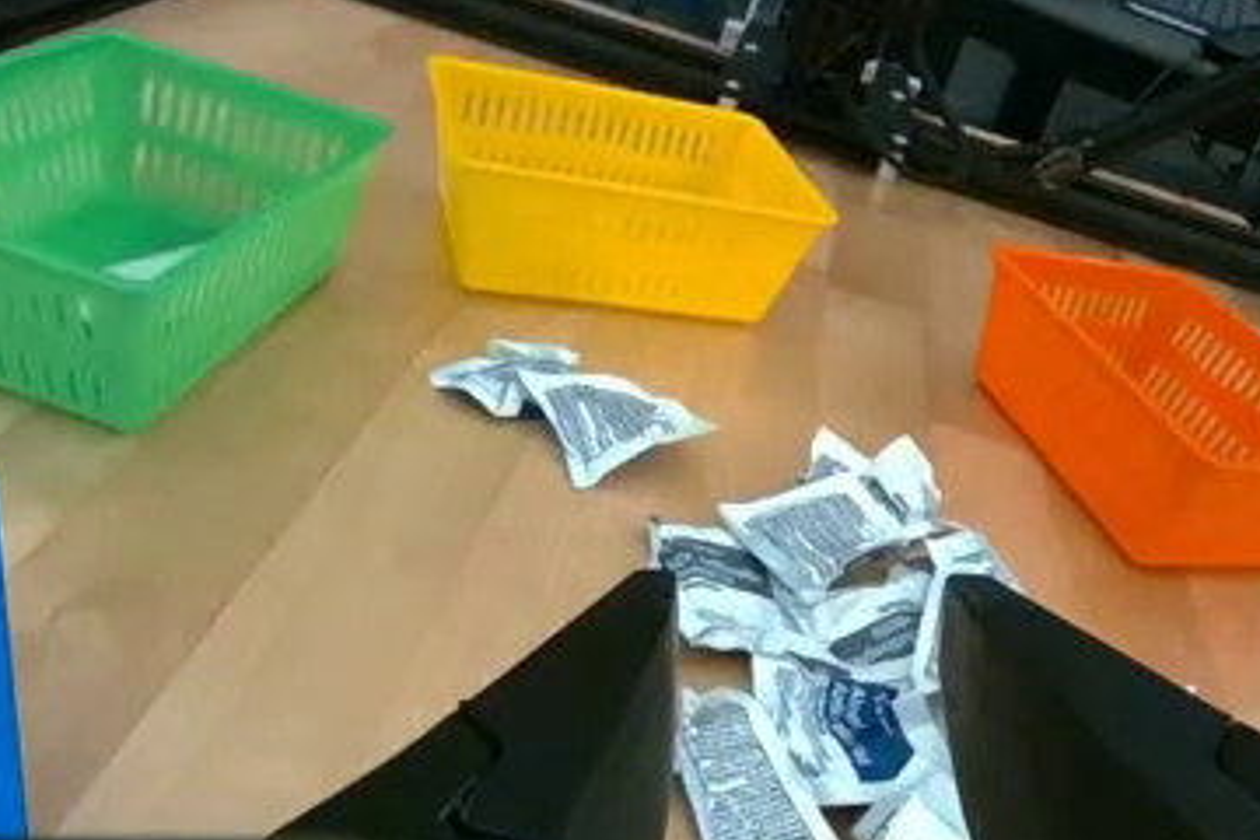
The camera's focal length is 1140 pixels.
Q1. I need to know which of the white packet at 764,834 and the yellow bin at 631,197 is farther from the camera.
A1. Measured from the camera, the farther of the white packet at 764,834 and the yellow bin at 631,197 is the yellow bin.

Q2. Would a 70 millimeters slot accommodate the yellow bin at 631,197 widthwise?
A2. no

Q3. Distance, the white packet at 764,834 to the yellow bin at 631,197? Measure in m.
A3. Straight-line distance, the white packet at 764,834 to the yellow bin at 631,197: 0.241 meters.

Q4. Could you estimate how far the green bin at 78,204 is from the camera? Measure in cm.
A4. The range from the camera to the green bin at 78,204 is 39.6 centimeters.

